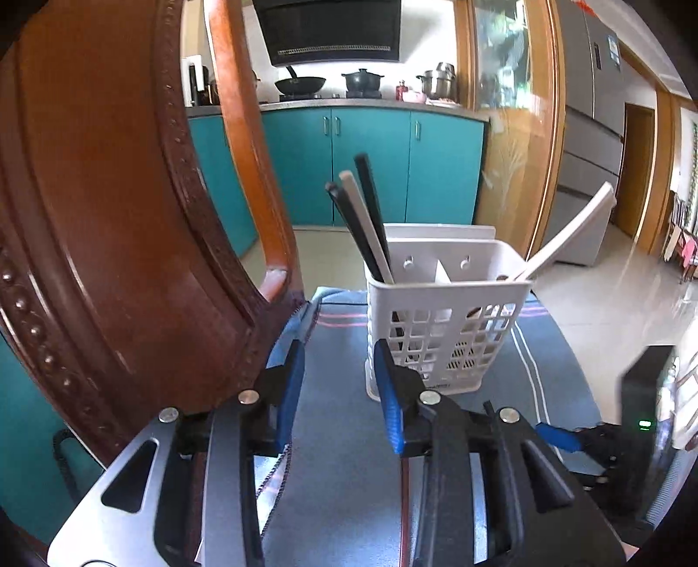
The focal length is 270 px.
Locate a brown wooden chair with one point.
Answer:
(109,217)

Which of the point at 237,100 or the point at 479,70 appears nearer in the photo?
the point at 237,100

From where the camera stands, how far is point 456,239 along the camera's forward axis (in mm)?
240

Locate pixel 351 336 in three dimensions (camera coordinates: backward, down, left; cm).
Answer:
(-34.7, 7.3, -1.8)

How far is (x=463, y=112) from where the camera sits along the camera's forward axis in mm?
1118

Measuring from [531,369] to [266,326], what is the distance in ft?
1.078

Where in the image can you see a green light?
(645,424)

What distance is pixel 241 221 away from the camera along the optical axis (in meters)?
1.283

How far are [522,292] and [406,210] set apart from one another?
1.394 meters

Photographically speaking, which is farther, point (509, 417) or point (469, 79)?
point (469, 79)

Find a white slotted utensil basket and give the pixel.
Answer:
[444,322]

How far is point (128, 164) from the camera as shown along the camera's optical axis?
0.106 metres

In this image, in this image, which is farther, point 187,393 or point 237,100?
point 237,100

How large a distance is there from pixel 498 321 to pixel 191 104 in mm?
1208

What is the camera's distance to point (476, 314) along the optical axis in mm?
209

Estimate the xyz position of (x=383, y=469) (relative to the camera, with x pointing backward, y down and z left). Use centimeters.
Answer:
(-20.6, 17.8, -4.3)

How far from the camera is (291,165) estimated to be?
1.411m

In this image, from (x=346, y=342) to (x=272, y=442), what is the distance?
0.918 feet

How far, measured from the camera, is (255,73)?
1.403 meters

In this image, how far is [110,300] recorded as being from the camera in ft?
0.316

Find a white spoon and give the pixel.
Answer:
(567,235)
